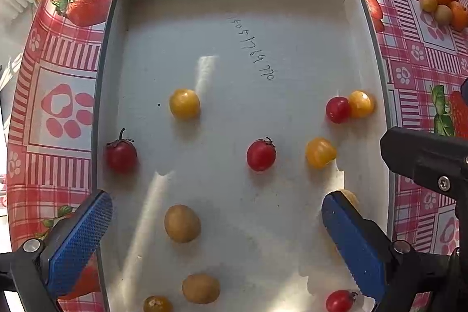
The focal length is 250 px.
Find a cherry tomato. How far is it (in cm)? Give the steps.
Pixel: (262, 154)
Edge pixels: (256, 140), (265, 169)
Apparent size = √((265 − 256)² + (169 − 140)²) = 30 px
True size ≈ 2.1 cm
Depth = focal length × true size / apparent size = 250 × 2.1 / 30 = 17.5 cm
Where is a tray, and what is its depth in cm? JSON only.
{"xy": [172, 31], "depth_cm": 20.4}
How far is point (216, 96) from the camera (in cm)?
19.3
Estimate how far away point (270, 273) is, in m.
0.168
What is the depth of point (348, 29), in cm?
20.0
